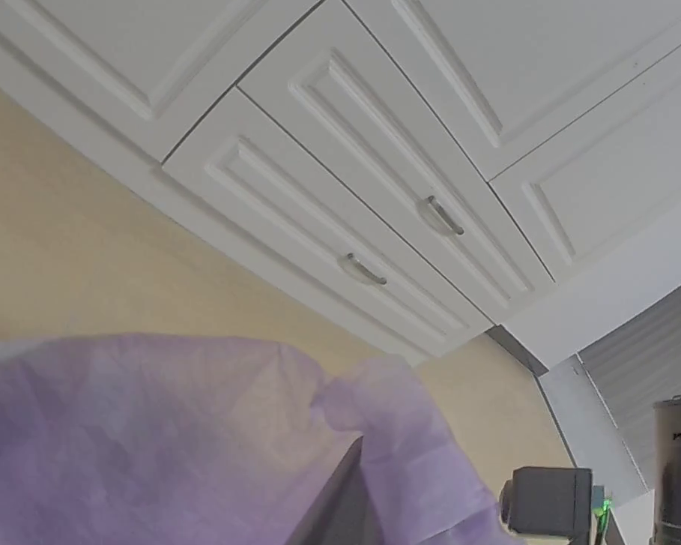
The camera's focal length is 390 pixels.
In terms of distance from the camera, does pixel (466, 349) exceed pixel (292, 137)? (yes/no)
yes
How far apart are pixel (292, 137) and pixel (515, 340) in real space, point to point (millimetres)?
about 1890 millimeters
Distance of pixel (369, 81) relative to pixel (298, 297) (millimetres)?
about 457 millimeters
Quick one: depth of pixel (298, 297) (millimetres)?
about 807 millimeters
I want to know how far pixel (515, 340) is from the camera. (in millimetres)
about 2022 millimeters
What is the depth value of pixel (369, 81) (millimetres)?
about 500 millimeters
